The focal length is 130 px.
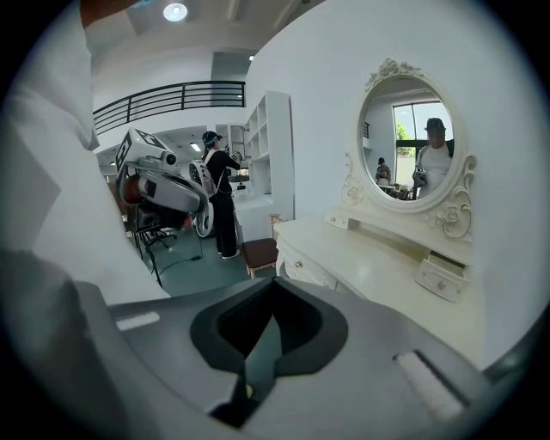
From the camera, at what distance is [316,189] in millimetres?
1020

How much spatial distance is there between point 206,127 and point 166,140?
1.344 m

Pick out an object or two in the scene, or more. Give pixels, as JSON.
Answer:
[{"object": "drawer", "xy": [441, 279]}]

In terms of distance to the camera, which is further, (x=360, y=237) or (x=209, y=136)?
(x=209, y=136)

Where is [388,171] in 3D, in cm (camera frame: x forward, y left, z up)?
(50.1, -55.7, 22.8)

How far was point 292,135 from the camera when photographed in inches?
45.57

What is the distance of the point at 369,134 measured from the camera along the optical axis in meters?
0.533

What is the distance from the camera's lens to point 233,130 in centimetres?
257.6

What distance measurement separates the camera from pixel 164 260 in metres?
1.514

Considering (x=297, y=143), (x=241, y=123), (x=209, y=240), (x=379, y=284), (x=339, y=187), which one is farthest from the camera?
(x=241, y=123)

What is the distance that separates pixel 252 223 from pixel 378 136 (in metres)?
1.167

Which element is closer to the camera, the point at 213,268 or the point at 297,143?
the point at 297,143

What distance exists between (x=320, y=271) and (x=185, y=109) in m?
3.658

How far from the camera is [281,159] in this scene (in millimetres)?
1192

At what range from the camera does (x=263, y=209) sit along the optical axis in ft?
4.131

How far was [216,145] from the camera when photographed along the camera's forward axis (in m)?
1.246

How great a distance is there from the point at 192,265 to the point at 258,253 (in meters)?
1.064

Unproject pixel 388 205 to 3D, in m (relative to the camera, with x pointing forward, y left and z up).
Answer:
(0.500, -0.536, 0.056)
